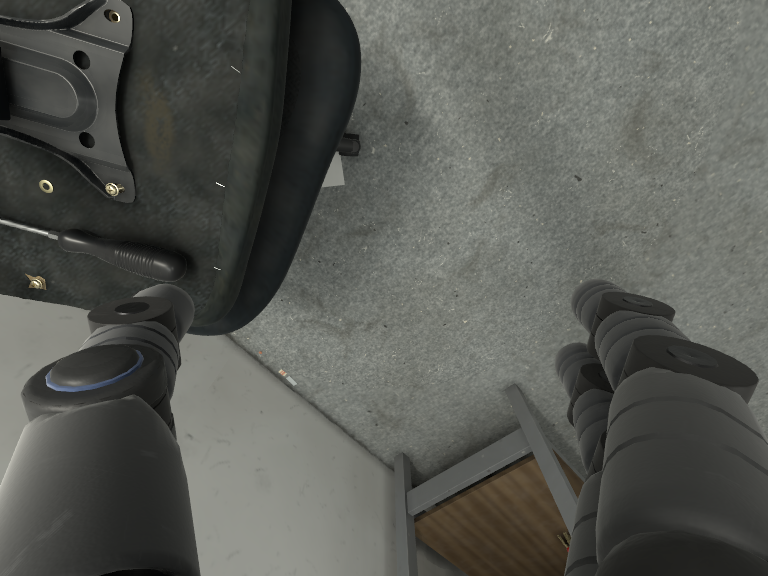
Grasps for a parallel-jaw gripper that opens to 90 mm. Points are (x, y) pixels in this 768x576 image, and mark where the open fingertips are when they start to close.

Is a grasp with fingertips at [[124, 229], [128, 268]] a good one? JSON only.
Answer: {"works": true}

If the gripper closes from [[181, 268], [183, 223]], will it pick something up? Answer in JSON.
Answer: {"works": false, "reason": "finger_hits_object"}

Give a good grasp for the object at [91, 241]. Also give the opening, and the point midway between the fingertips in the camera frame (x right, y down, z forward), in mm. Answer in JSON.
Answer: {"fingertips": [[141, 223], [149, 282]], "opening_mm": 71, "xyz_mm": [-269, -38, 398]}

